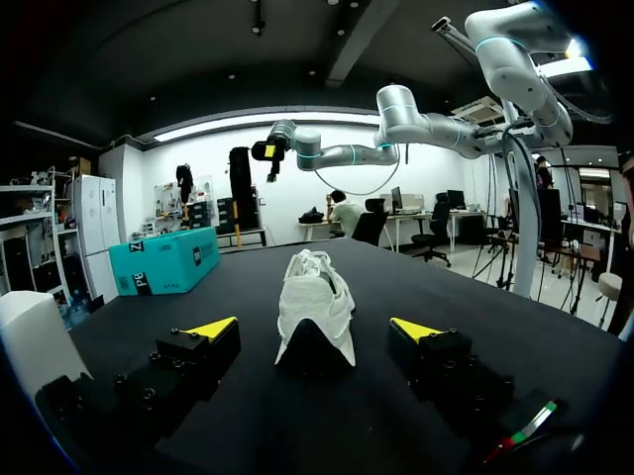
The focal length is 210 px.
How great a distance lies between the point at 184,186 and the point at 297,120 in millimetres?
2122

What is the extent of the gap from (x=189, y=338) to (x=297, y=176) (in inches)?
135.57

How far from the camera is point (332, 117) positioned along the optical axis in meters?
3.050

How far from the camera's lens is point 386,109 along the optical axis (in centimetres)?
49.5

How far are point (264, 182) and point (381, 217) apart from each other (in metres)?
1.967

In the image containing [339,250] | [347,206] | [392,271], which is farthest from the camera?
[347,206]

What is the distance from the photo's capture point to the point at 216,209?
2.959 meters

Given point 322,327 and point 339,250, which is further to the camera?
point 339,250

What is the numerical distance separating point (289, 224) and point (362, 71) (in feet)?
9.857

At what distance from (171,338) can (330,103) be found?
12.227 feet

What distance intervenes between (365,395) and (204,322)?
306 mm

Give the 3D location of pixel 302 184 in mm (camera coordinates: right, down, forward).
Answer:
(-203, -957, 3340)

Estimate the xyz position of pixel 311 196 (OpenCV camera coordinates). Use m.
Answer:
(-0.057, -0.764, 3.387)

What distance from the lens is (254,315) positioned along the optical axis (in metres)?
0.363

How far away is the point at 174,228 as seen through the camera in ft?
9.777

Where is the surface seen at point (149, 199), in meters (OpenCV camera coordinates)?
(-3.022, -0.793, 2.868)

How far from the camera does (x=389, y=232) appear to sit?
11.881 feet

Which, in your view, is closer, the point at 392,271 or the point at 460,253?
the point at 392,271

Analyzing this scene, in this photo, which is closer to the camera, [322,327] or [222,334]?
[222,334]

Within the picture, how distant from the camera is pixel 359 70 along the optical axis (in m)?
2.613

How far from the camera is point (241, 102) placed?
103.37 inches

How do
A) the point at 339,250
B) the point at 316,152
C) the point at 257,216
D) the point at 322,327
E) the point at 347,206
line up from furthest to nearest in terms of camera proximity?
1. the point at 257,216
2. the point at 347,206
3. the point at 339,250
4. the point at 316,152
5. the point at 322,327

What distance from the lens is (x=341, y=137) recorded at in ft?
11.191
